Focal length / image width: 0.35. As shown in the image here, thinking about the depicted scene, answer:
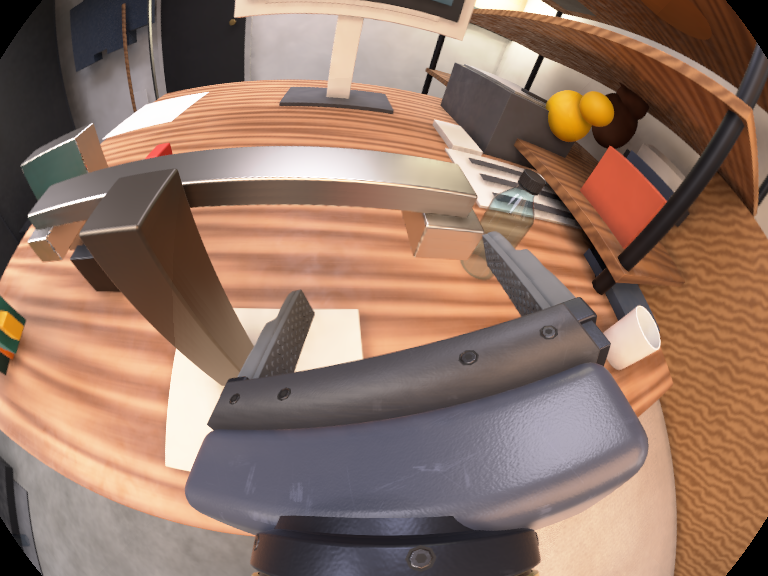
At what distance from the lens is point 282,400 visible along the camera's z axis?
66mm

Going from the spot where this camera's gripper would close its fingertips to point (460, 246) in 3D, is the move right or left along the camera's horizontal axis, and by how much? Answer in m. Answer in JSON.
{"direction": "right", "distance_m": 0.043}

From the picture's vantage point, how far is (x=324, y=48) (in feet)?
5.231

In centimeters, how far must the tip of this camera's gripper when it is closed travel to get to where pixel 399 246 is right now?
26.0

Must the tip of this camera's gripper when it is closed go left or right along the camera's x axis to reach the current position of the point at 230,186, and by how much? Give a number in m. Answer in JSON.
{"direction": "left", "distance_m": 0.082}

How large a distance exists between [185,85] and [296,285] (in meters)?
2.706

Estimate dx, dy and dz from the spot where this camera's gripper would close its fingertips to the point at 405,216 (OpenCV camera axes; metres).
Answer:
(0.010, -0.042, 0.024)

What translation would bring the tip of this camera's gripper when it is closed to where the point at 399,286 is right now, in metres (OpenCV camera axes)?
(0.016, 0.005, 0.209)

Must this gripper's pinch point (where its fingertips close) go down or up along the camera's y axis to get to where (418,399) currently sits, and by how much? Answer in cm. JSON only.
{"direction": "down", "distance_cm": 3.1}

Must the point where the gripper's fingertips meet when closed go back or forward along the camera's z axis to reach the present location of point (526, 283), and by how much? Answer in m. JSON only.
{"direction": "back", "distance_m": 0.063}

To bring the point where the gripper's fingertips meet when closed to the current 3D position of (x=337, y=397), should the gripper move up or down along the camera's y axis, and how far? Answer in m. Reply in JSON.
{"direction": "down", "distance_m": 0.034}

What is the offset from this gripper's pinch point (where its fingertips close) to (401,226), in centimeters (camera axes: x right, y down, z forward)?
(2.4, -9.5, 28.1)

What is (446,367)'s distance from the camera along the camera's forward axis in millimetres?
59

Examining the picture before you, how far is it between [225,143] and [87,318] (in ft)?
1.618

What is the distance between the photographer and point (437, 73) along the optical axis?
1206mm

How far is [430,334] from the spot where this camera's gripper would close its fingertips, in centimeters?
19.5

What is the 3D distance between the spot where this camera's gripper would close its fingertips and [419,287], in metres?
0.220

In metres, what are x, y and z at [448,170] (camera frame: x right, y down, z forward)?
(0.040, -0.072, 0.152)

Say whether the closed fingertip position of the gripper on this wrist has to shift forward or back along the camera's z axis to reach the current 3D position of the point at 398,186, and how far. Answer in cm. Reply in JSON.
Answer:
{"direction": "back", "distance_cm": 2.5}

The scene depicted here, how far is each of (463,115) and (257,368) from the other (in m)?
1.030
